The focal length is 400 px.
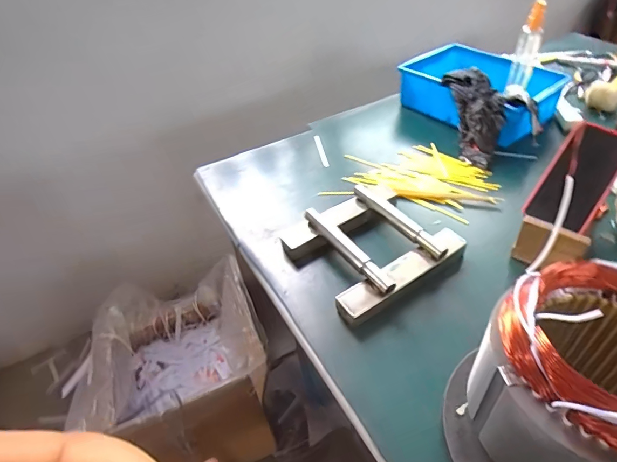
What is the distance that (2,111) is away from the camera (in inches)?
51.80

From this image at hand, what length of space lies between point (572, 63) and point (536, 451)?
994 millimetres

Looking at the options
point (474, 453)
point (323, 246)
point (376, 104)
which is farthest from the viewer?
point (376, 104)

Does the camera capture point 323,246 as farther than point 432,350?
Yes

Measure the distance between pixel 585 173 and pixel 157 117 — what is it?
133.3 centimetres

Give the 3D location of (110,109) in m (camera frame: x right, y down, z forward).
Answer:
(-0.676, -0.419, 1.409)

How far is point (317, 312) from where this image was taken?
507 mm

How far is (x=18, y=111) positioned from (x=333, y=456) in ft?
4.579

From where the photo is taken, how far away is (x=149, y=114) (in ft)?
4.832

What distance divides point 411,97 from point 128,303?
0.821 m

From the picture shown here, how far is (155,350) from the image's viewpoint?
3.459 feet

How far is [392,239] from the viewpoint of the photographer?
1.970 feet

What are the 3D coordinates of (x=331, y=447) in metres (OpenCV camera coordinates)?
(0.060, 0.553, 1.018)

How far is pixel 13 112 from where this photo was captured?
1.314m

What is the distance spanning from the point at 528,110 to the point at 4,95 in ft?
4.769

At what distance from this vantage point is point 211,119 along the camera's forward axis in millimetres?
1419

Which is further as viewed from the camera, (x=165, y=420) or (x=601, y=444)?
(x=165, y=420)

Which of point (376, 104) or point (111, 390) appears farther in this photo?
point (376, 104)

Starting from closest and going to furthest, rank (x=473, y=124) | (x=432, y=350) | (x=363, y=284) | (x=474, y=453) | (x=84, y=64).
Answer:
(x=474, y=453)
(x=432, y=350)
(x=363, y=284)
(x=473, y=124)
(x=84, y=64)

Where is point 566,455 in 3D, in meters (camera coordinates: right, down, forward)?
(0.211, 0.184, 0.315)

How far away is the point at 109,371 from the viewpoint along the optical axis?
0.808 m

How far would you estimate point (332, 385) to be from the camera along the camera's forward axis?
0.441m

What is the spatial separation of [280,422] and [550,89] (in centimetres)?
101.2
